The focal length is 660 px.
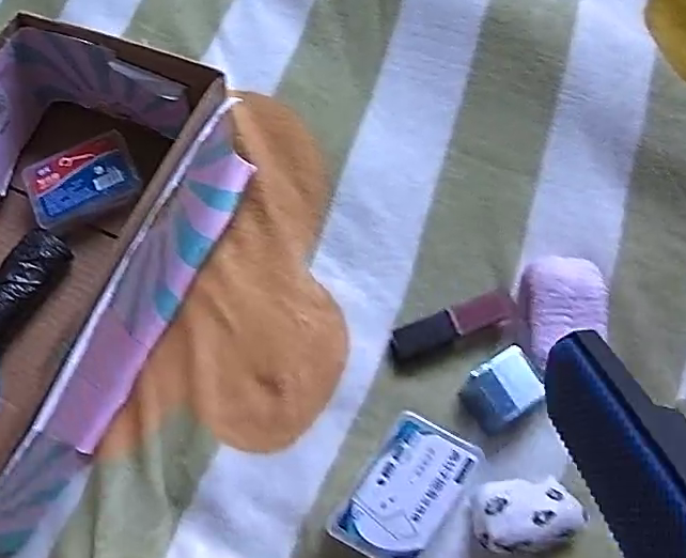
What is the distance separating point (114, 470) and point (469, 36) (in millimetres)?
378

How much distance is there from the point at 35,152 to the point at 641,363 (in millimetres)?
444

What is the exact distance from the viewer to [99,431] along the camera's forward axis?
37.0cm

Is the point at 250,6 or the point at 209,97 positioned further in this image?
the point at 250,6

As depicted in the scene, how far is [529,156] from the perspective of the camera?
43.4 cm

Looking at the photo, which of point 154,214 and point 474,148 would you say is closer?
point 154,214

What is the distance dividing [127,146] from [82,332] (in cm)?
17.0

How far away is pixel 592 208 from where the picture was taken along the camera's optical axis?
1.398ft

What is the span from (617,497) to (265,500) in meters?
0.307

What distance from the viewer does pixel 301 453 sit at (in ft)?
1.258

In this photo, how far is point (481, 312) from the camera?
40.3 cm

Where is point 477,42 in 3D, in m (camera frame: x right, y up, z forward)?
(0.100, 0.166, 0.445)

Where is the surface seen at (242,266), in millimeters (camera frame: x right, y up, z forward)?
(-65, 7, 419)

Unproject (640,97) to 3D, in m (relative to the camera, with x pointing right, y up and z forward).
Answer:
(0.220, 0.120, 0.430)

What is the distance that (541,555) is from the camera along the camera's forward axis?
1.193 ft

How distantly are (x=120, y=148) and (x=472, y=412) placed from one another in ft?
0.936

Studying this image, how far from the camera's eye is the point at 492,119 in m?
0.439

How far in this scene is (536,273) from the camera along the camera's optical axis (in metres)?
0.390

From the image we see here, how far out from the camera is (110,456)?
37.4 cm

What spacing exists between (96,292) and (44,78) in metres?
0.202
